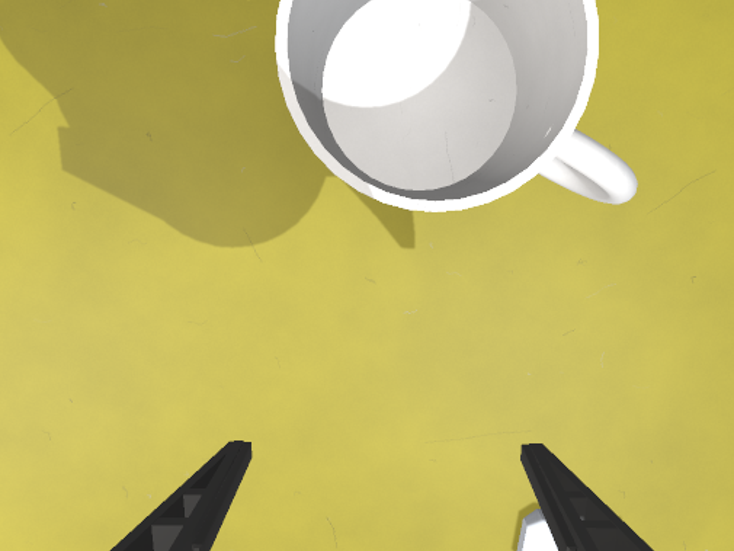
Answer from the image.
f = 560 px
the mug near 445,66 distance from the surface at 557,269 ... 10 cm
range the surface at 111,364 to the surface at 696,82 ... 28 cm
the mug near 445,66 observed depth ... 22 cm
camera range to the surface at 111,364 ... 26 cm
the surface at 647,92 observed depth ... 23 cm
the surface at 557,269 depth (from camera) ... 24 cm
the surface at 696,82 distance to camera ... 23 cm
the surface at 647,92 to the surface at 547,329 straight line ... 11 cm
